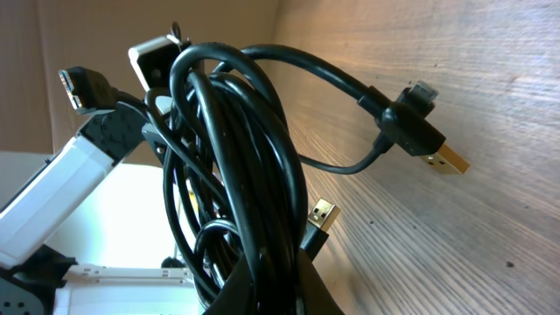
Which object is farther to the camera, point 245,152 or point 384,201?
point 384,201

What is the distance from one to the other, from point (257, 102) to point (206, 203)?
65 millimetres

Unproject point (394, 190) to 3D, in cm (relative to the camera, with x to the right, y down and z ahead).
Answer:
(12.7, 3.6, 30.6)

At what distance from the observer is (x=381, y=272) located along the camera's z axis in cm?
31.3

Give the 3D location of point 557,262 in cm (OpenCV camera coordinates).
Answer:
(16.9, 6.3, 16.9)

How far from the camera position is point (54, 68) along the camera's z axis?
0.751 meters

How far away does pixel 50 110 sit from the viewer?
78.6cm

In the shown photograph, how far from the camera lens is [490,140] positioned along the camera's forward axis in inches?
8.36

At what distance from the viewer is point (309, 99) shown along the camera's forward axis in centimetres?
55.1

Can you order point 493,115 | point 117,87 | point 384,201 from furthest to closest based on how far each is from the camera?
point 117,87, point 384,201, point 493,115

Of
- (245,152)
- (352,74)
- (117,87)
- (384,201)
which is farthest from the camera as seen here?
(117,87)

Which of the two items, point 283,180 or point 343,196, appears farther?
point 343,196

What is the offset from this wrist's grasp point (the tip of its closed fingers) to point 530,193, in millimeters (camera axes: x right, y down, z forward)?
(167, -10, 90)

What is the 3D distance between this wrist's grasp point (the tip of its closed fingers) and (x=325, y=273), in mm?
371

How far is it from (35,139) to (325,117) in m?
0.842

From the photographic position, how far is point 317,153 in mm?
495

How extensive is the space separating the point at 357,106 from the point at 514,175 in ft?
0.709

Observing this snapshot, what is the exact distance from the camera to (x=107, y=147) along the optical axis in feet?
1.116

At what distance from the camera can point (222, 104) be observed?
85 mm

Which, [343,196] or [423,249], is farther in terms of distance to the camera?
[343,196]

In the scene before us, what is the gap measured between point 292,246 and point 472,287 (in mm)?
210

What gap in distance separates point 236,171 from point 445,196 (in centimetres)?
23.1

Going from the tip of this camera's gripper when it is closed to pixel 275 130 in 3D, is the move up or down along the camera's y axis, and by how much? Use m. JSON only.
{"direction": "up", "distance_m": 0.043}

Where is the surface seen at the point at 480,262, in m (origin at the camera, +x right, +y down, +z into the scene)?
(0.153, 0.080, 0.211)

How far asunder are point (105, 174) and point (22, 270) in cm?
14.8

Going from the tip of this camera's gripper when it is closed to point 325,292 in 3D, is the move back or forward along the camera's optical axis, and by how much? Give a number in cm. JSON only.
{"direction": "back", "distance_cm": 3.1}

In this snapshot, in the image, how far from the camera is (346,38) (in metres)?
0.430
